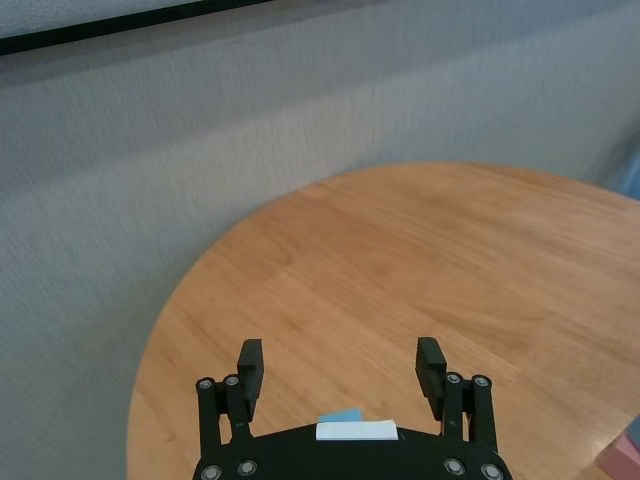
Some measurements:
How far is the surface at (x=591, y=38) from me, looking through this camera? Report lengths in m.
0.736
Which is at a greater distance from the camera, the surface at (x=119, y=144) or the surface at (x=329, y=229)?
surface at (x=329, y=229)
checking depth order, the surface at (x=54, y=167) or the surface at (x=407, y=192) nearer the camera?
surface at (x=54, y=167)
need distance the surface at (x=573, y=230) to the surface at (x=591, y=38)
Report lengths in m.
0.534
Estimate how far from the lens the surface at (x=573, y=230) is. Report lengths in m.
0.436
